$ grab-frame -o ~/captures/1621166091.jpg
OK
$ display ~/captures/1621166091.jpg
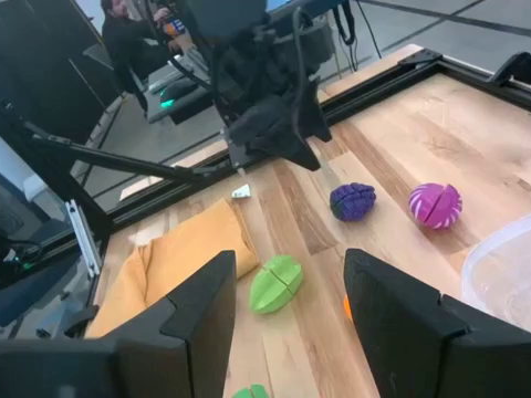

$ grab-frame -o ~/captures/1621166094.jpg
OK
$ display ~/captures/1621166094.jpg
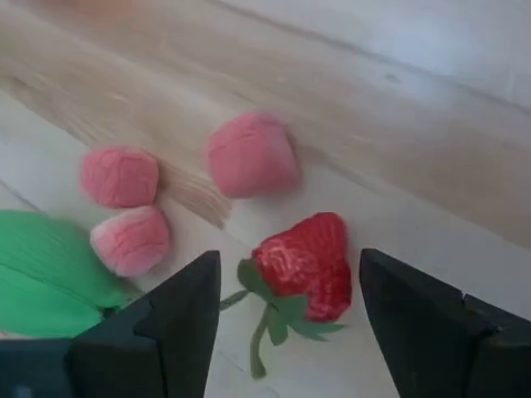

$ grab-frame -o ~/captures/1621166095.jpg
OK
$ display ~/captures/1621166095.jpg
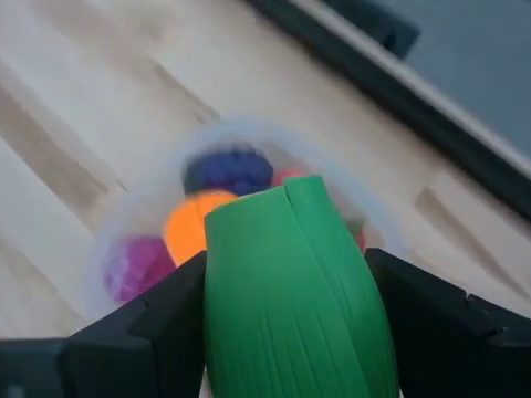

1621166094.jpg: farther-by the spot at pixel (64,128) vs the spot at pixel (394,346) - 3 in
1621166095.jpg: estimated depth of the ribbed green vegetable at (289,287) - 3 in
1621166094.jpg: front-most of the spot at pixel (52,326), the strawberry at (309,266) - The strawberry at (309,266)
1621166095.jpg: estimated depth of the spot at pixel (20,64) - 12 in
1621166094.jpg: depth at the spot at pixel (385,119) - 5 in
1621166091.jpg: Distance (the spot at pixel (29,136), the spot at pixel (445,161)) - 26 in
